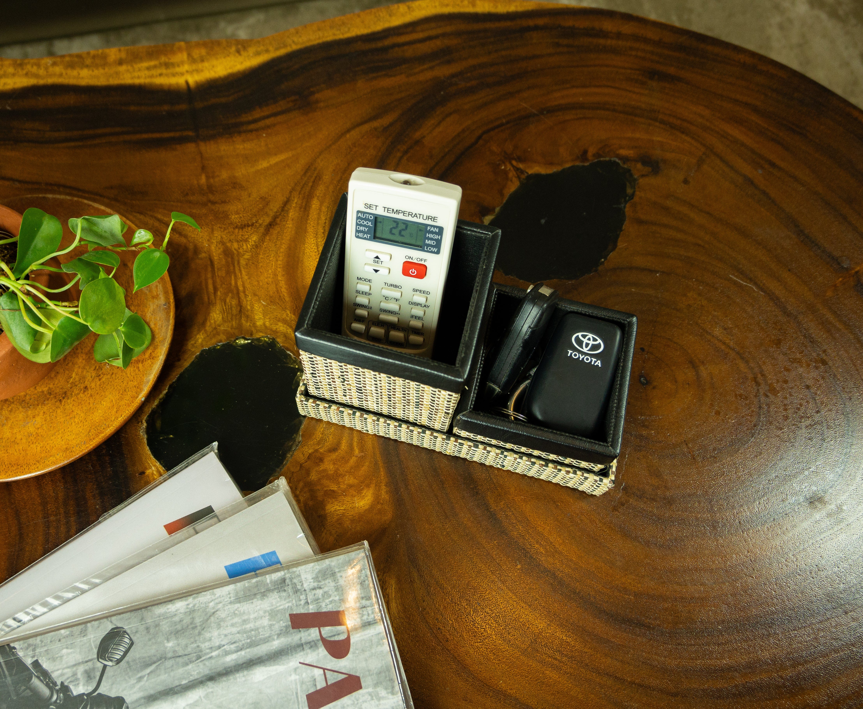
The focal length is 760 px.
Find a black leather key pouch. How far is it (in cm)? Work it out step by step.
Position in the image: (576, 376)
Endpoints: (557, 430), (595, 318)
Size in the image = √((595 - 557)² + (430 - 318)²) = 118 px
Real size ≈ 6.7 cm
Depth = focal length · real size / size in the image = 760 · 6.7 / 118 = 43.2 cm
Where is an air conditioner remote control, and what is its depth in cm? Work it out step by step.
Position in the image: (396, 257)
Endpoints: (393, 347), (401, 173)
Size in the image = √((401 - 393)² + (347 - 173)²) = 174 px
Real size ≈ 9.9 cm
Depth = focal length · real size / size in the image = 760 · 9.9 / 174 = 43.2 cm
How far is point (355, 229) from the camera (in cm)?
42.4
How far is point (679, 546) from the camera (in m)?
0.47
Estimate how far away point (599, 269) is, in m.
0.52
